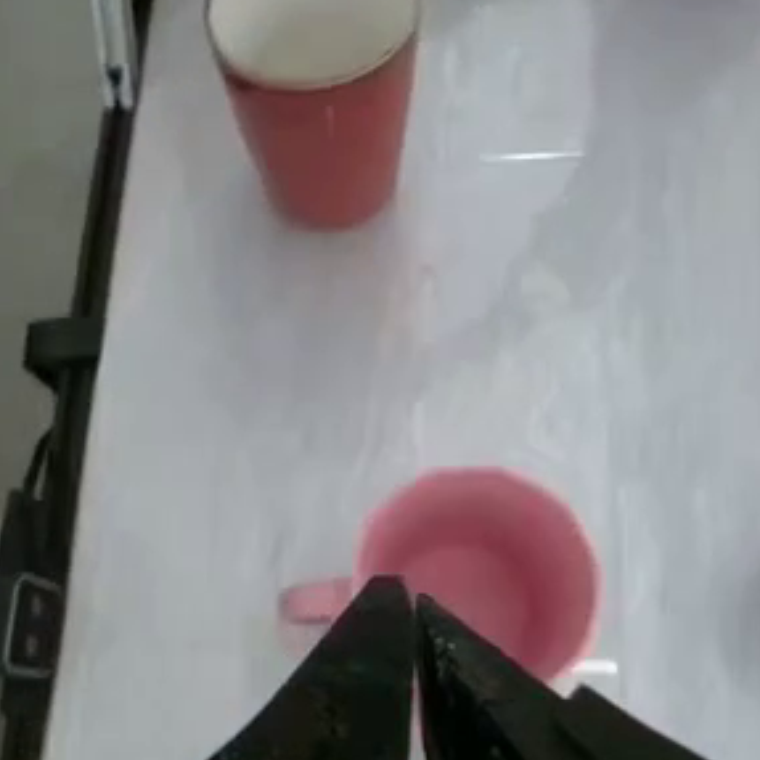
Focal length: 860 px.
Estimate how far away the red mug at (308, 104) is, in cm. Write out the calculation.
True size ≈ 7.9 cm
Edge pixels: (231, 104), (406, 104)
Apparent size = 406 - 231 = 175 px
Depth = focal length · true size / apparent size = 860 · 7.9 / 175 = 38.8 cm
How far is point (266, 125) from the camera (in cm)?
38.8
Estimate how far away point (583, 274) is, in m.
0.45
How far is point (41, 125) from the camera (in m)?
1.57
